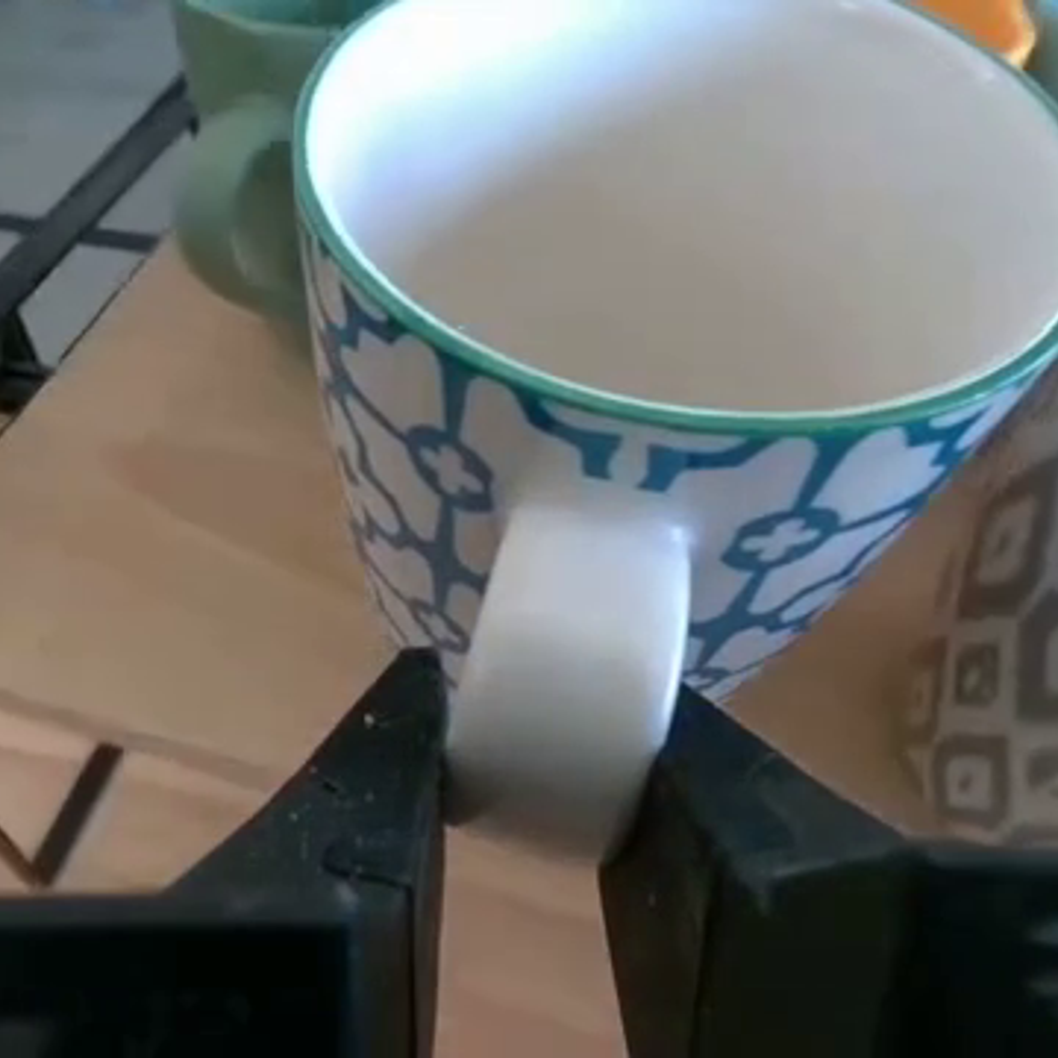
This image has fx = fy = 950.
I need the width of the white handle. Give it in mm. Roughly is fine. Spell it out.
seventeen millimetres
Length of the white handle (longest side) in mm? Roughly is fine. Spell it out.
thirty-one millimetres
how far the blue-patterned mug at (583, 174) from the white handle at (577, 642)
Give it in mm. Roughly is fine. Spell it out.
seventy-five millimetres
